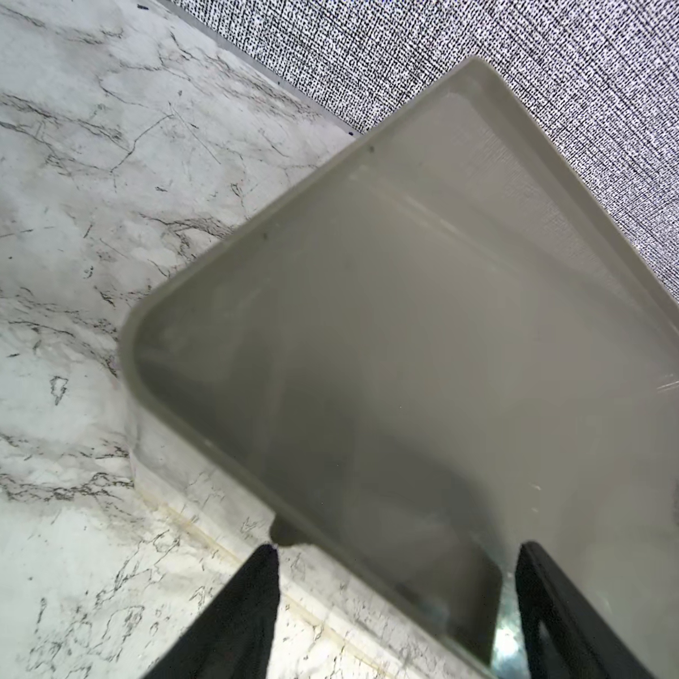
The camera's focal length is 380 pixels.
In the tool frame, the smooth grey lid seen at (x=425, y=355) is offset from the fingertips by 11 mm to the right, 35 mm up and 35 mm forward.
